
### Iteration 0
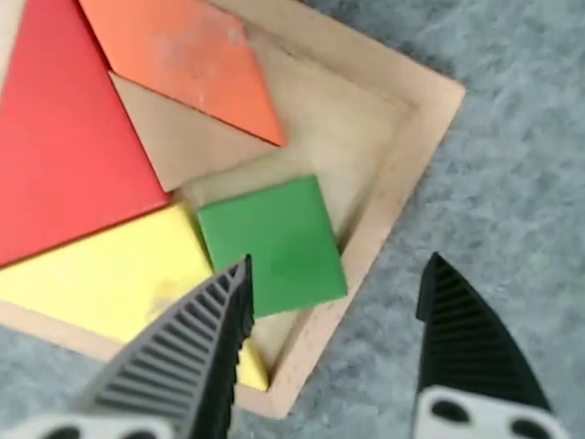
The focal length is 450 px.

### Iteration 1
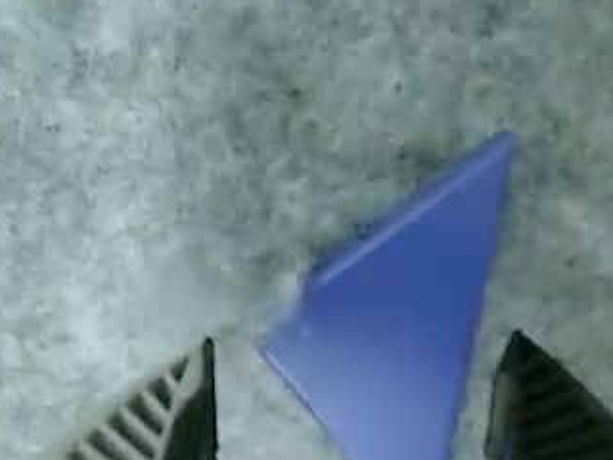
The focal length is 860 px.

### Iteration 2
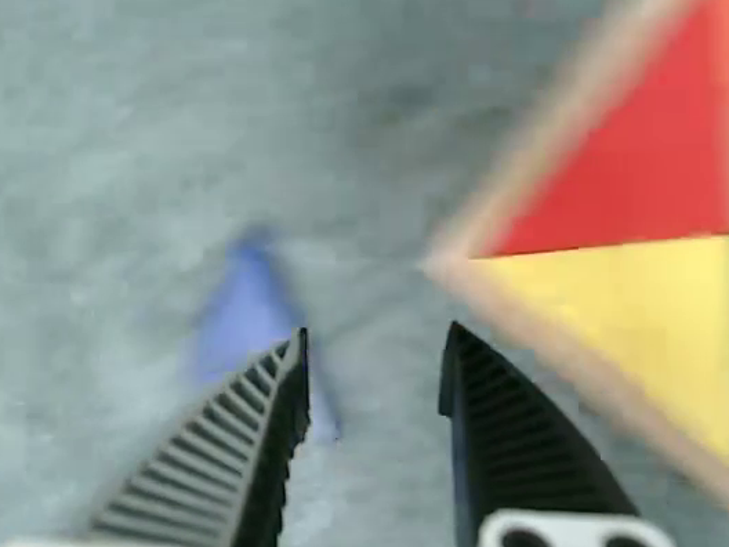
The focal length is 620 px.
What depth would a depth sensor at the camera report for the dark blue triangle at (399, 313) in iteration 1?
The dark blue triangle at (399, 313) in iteration 1 sits 12.9 cm from the camera.

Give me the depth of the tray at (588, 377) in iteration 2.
The distance between the lens and the tray at (588, 377) in iteration 2 is 17.1 cm.


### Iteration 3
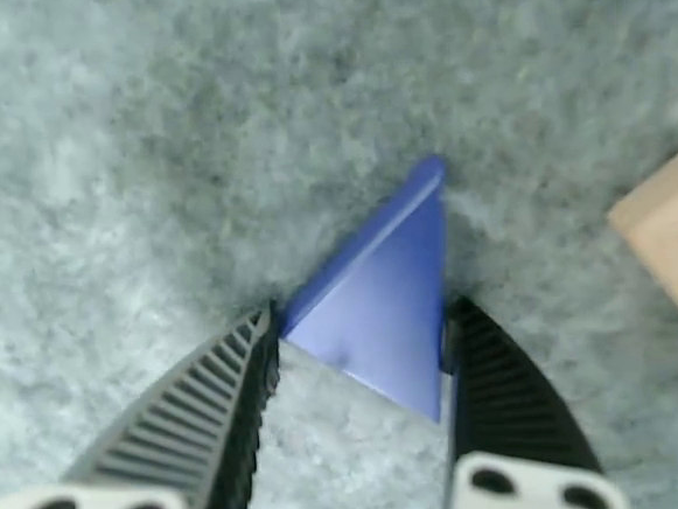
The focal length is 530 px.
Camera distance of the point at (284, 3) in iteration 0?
The distance between the lens and the point at (284, 3) in iteration 0 is 11.4 cm.

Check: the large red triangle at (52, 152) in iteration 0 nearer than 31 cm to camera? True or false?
true

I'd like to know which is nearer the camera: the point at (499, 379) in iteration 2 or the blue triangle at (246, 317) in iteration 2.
In the depth comparison of the point at (499, 379) in iteration 2 and the blue triangle at (246, 317) in iteration 2, the closer one is the point at (499, 379) in iteration 2.

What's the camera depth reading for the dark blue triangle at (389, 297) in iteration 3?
The photo places the dark blue triangle at (389, 297) in iteration 3 at a depth of 11.1 cm.

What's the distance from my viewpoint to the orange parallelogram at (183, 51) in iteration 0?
The orange parallelogram at (183, 51) in iteration 0 appears at a camera distance of 11.7 cm.

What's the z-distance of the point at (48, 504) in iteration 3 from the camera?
The estimated depth of the point at (48, 504) in iteration 3 from the camera is 6.9 cm.

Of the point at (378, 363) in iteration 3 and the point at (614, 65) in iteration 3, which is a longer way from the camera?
For the point at (378, 363) in iteration 3 versus the point at (614, 65) in iteration 3, the deeper object is the point at (378, 363) in iteration 3.

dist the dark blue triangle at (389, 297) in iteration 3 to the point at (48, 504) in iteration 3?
In the real scene, the dark blue triangle at (389, 297) in iteration 3 and the point at (48, 504) in iteration 3 are separated by 6.9 cm, point to point.

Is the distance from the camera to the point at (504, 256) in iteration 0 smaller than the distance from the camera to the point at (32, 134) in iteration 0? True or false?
false

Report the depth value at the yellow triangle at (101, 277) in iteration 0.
The yellow triangle at (101, 277) in iteration 0 is at a depth of 13.5 cm.

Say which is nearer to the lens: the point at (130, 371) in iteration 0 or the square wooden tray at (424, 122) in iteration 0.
Of the two, the point at (130, 371) in iteration 0 and the square wooden tray at (424, 122) in iteration 0, the one nearest the camera is the point at (130, 371) in iteration 0.

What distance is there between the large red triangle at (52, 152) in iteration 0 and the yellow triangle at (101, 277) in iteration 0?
From the large red triangle at (52, 152) in iteration 0 to the yellow triangle at (101, 277) in iteration 0 it is 3.8 cm.

